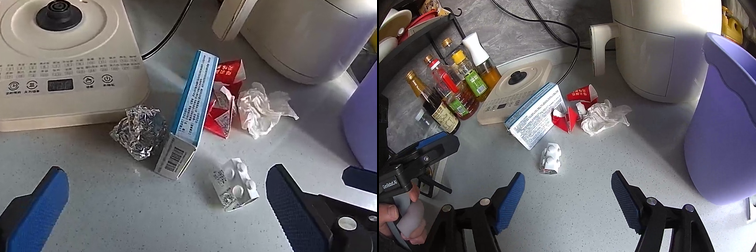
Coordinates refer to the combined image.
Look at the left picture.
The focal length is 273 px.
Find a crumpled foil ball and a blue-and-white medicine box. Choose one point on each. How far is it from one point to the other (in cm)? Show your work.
Crumpled foil ball: at (141, 134), depth: about 21.0 cm
Blue-and-white medicine box: at (189, 109), depth: about 20.5 cm
Gap in the image plane: about 4.2 cm
Depth gap = 21.0 - 20.5 = 0.5 cm
Total distance = sqrt(gap in the image plane^2 + depth gap^2) = sqrt(4.2^2 + 0.5^2) = 4.2 cm
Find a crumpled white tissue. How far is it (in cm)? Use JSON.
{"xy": [263, 109], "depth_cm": 29.8}
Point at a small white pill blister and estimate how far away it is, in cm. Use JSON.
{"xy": [235, 184], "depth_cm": 21.9}
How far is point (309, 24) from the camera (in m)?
0.30
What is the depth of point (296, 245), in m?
0.08
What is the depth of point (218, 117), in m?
0.28
